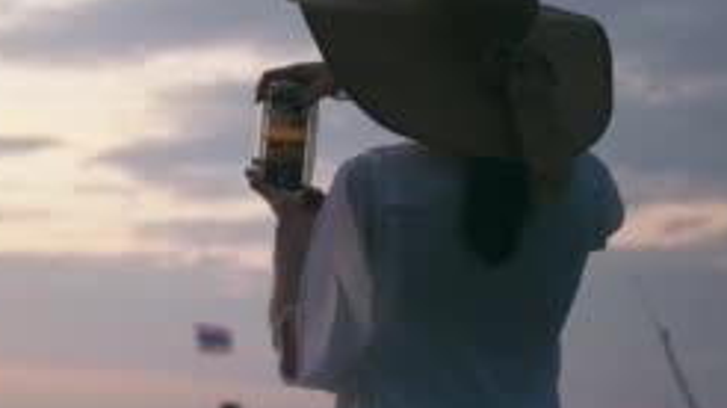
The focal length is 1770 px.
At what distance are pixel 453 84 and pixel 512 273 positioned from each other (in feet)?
0.98

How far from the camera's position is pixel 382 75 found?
2.66 meters

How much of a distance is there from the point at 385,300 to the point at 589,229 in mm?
392

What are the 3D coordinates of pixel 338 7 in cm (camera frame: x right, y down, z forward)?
(-4, -30, 270)

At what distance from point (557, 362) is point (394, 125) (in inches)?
18.7

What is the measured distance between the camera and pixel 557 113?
2702 millimetres

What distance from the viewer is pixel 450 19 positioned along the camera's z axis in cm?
269

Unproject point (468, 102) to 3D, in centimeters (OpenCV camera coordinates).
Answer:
(16, -15, 268)

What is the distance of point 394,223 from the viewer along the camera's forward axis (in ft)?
8.59

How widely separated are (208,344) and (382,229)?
1717 inches

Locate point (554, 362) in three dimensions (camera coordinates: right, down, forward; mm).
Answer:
(298, 248, 2793)

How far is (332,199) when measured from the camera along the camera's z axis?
2.65 metres

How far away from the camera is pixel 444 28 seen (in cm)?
269

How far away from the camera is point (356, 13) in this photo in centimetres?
270

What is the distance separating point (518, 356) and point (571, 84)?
42 centimetres

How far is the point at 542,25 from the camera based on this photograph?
280 centimetres

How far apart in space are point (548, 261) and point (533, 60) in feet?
1.01

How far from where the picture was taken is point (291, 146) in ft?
9.66
